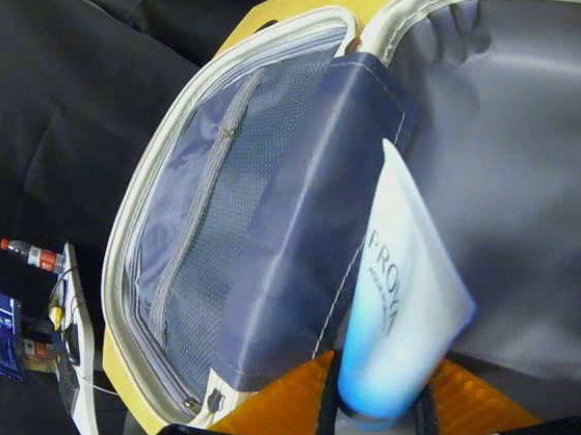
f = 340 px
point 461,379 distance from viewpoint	9.0 centimeters
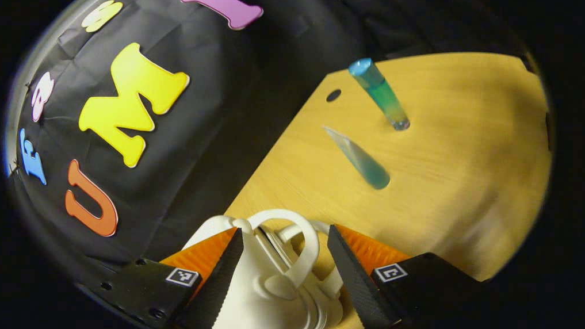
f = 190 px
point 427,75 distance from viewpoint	27.5 centimeters
